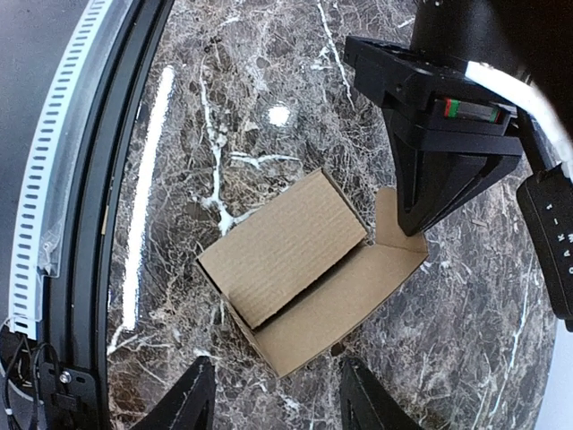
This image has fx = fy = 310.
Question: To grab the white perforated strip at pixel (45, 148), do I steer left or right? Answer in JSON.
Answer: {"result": "left"}

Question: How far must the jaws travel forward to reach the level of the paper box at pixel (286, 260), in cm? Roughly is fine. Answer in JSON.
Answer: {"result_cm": 10}

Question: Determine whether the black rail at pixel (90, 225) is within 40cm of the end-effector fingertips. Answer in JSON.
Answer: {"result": true}

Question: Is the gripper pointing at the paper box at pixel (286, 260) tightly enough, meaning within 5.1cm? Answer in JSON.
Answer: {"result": true}

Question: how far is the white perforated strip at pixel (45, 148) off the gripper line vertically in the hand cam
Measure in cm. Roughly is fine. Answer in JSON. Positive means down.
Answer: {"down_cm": -4}

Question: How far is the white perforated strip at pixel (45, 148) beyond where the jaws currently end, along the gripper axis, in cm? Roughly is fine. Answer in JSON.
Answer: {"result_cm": 21}

